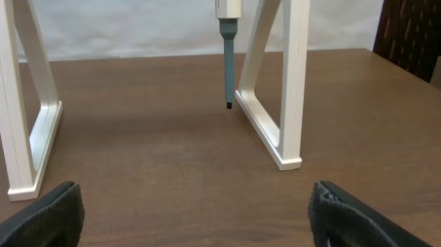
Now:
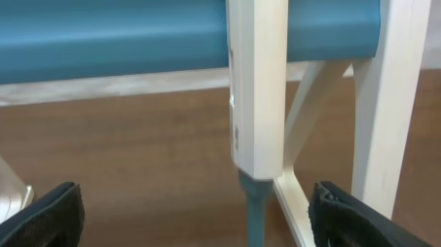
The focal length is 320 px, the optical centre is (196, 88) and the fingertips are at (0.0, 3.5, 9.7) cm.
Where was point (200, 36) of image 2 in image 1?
out of view
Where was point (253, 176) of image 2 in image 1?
[226, 16]
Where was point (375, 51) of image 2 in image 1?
out of view
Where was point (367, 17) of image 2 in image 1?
out of view
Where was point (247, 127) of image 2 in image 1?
out of view
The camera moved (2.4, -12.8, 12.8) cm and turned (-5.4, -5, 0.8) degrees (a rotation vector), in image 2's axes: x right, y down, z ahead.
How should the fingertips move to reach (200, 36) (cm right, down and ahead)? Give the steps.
Same point in image 1: out of view, so can't triangulate
Estimated depth ≈ 15.8 cm
Right of the camera = (x - centre x) * depth / focal length = (200 - 196) * 15.8 / 320 = 0.2 cm
Down from the camera = (y - centre y) * depth / focal length = (36 - 88) * 15.8 / 320 = -2.6 cm
Offset = (right, down, depth) - fingertips = (0.2, -2.6, 15.8) - (0.0, 3.5, 9.7) = (0.2, -6.1, 6.1) cm
Would the fingertips close on that exact spot? no
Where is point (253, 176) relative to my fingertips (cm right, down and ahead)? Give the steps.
Same point in image 1: (226, 16)
Lens distortion: small
With the camera's turn undone = (226, 16) rotated by (5.4, 5, -0.8) degrees = (254, -18)
Disparity in y = -18 - 176 = -194 px
Pixels from centre = -18 - 88 = -106 px
Depth = (focal length * move down - pixels from centre * move ahead) / disparity = (320 * (-12.8) - (-106) * 12.8) / (-194) = (-4096 - (-1356.8)) / (-194) = -2739.2 / (-194) = 14.1 cm
Right of the camera = (x - centre x) * depth / focal length = (253 - 196) * 14.1 / 320 = 2.5 cm
Down from the camera = (y - centre y) * depth / focal length = (176 - 88) * 14.1 / 320 = 3.9 cm
Offset = (right, down, depth) - fingertips = (2.5, 3.9, 14.1) - (0.0, 3.5, 9.7) = (2.5, 0.4, 4.4) cm
Would the fingertips close on that exact spot? no
